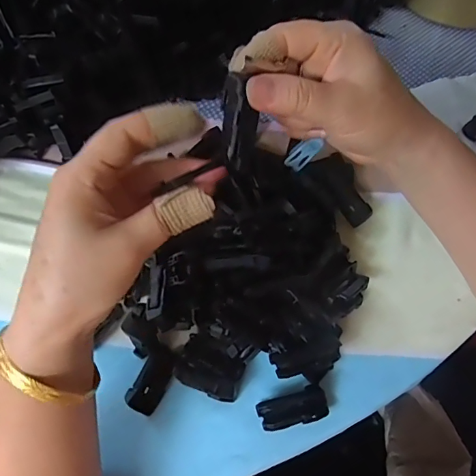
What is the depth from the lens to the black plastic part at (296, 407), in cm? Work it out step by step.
Opposite edges: (259, 416), (325, 394)
True size across the line of sight ≈ 4.8 cm
Size in the image = √((325 - 259)² + (416 - 394)²) = 70 px
Focal length ≈ 440 px
Distance = focal length · true size / size in the image = 440 · 4.8 / 70 = 30.2 cm
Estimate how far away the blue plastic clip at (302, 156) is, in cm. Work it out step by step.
Opposite edges: (319, 137), (289, 167)
True size across the line of sight ≈ 2.9 cm
Size in the image = √((319 - 289)² + (167 - 137)²) = 42 px
Distance = focal length · true size / size in the image = 440 · 2.9 / 42 = 30.4 cm
